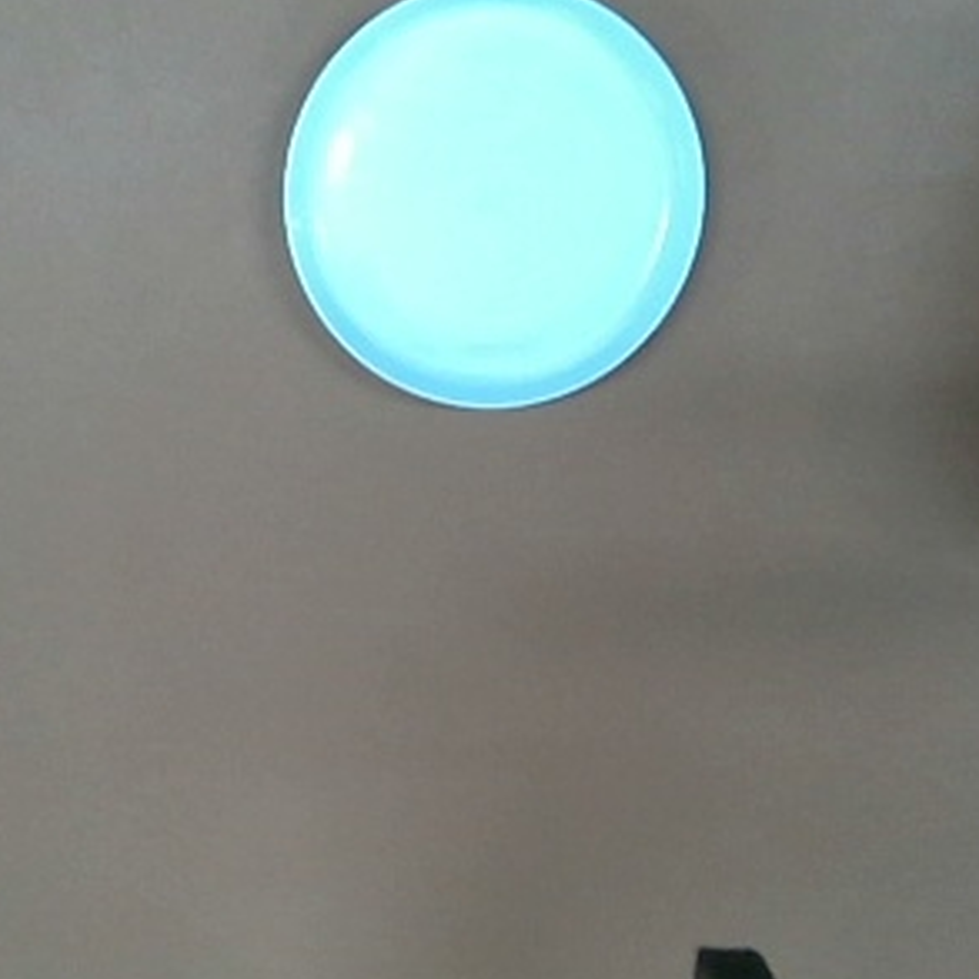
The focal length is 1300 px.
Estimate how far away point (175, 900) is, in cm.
67.7
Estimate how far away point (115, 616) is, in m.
0.642
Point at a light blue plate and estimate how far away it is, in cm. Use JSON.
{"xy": [496, 175], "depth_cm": 58.2}
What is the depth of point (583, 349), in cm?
59.5
